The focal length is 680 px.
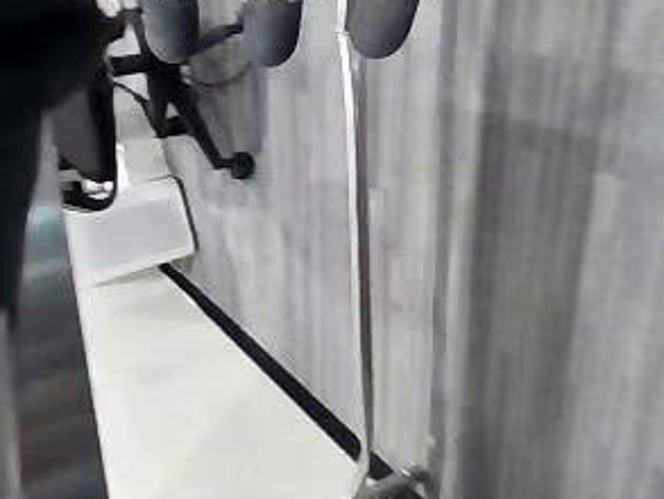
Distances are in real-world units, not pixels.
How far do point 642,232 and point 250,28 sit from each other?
2.643 feet

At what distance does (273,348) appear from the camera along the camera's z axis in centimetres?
155.4

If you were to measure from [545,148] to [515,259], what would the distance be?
0.536 ft

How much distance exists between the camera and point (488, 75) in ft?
3.218

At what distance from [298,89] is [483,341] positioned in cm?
52.9

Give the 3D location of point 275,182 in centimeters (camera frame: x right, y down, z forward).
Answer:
(-11.2, -13.6, 139.2)

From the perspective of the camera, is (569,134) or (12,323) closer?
(12,323)

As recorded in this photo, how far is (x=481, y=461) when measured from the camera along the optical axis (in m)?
1.179

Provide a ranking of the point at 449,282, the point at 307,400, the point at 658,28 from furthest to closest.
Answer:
the point at 307,400
the point at 449,282
the point at 658,28

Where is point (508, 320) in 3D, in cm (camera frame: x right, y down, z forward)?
(23.9, 9.5, 106.9)

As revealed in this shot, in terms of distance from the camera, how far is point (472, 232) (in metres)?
1.073

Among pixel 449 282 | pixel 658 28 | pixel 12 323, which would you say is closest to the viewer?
pixel 12 323

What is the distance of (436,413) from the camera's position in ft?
4.026

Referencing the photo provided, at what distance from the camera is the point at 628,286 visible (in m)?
0.928

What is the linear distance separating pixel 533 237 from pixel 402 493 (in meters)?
0.548

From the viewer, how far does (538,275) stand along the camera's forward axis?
101.3 cm

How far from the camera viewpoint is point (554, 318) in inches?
39.91

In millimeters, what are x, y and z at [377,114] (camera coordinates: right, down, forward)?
(72, -223, 1156)

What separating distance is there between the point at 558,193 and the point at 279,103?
0.563 m

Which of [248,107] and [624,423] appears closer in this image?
[624,423]

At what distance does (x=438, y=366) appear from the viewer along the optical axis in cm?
119.3

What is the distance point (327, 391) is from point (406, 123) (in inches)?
23.22

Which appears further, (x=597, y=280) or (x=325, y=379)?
(x=325, y=379)
